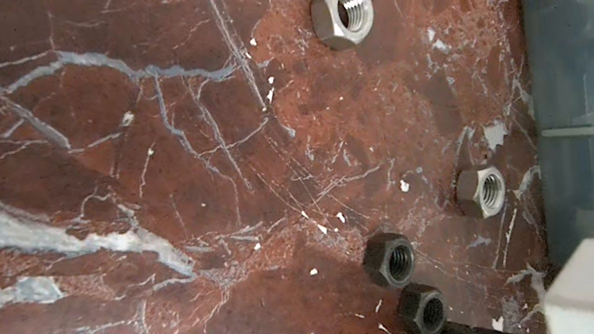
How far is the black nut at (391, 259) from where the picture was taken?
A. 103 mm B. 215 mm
B. 215 mm
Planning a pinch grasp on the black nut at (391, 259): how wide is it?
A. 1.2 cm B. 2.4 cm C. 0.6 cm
B. 2.4 cm
